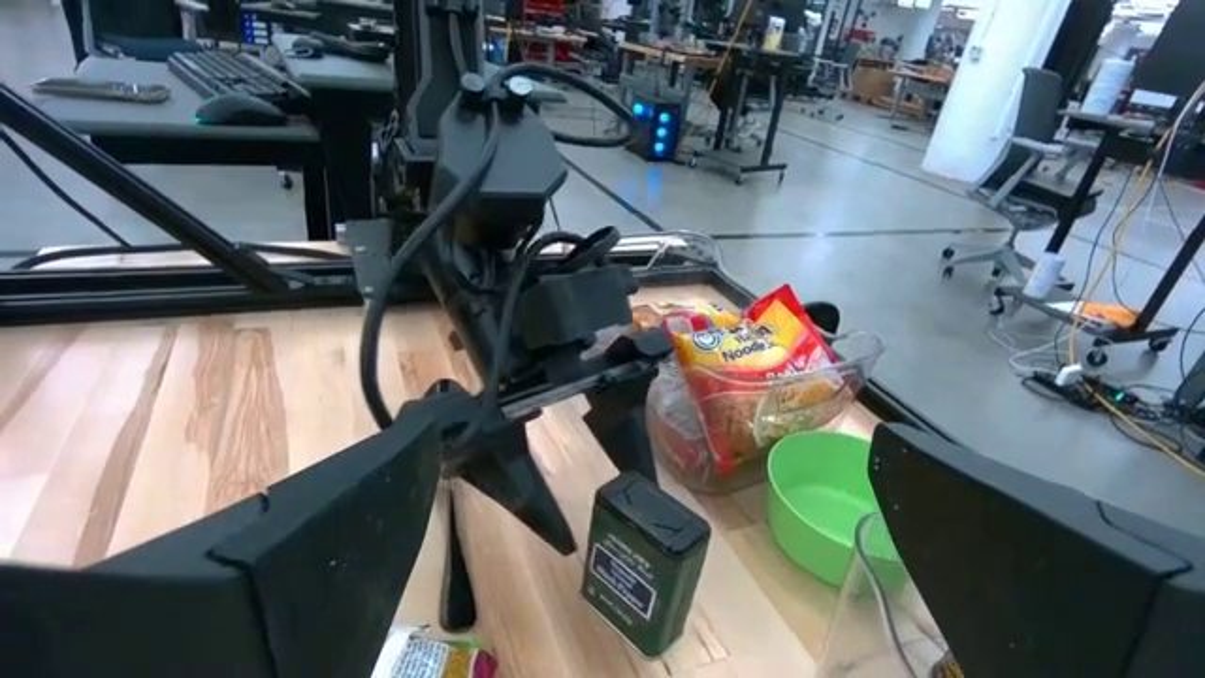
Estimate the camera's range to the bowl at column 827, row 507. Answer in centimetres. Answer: 44.2 centimetres.
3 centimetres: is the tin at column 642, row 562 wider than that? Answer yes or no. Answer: yes
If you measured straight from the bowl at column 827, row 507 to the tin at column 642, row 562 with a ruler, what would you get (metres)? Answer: Estimated: 0.198 metres.
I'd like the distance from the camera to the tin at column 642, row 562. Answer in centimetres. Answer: The camera is 30.6 centimetres from the tin at column 642, row 562.
